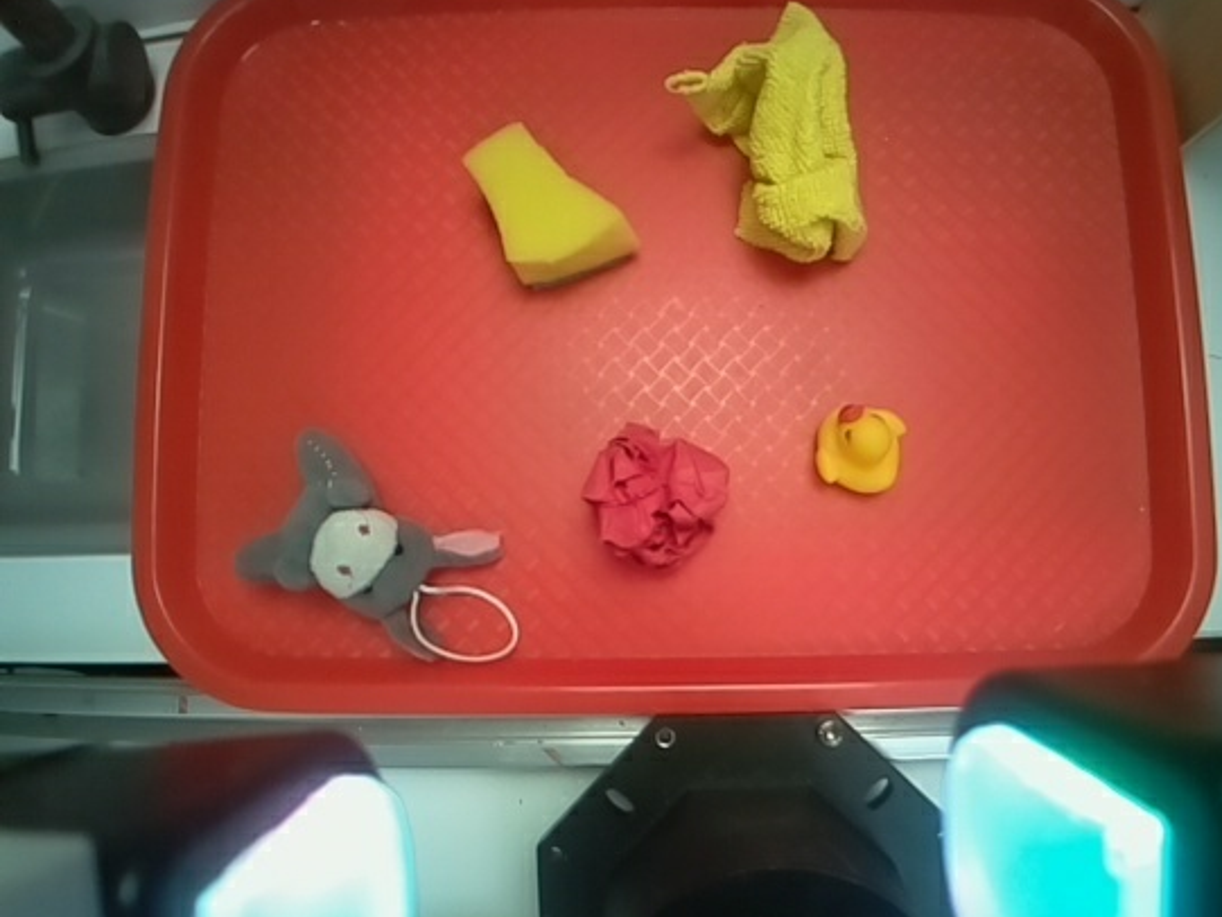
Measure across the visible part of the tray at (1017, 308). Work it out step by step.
Physical size ≈ 41.9 cm
Edges: (143, 341), (1200, 341)
Apparent size = 1200 − 143 = 1057 px
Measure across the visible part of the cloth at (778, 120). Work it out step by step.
Physical size ≈ 8.7 cm
Edges: (742, 43), (846, 261)
Apparent size = √((846 − 742)² + (261 − 43)²) = 242 px
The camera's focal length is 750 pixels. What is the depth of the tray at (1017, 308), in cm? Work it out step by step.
Depth = focal length × physical size ÷ apparent size = 750 × 41.9 ÷ 1057 = 29.7 cm
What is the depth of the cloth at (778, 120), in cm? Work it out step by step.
Depth = focal length × physical size ÷ apparent size = 750 × 8.7 ÷ 242 = 27.0 cm
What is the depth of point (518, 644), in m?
0.29
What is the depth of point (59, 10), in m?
0.26
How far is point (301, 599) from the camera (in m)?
0.29
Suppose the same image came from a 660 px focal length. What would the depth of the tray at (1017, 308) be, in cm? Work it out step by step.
Depth = focal length × physical size ÷ apparent size = 660 × 41.9 ÷ 1057 = 26.2 cm
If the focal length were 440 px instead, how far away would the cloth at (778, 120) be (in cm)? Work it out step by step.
Depth = focal length × physical size ÷ apparent size = 440 × 8.7 ÷ 242 = 15.8 cm
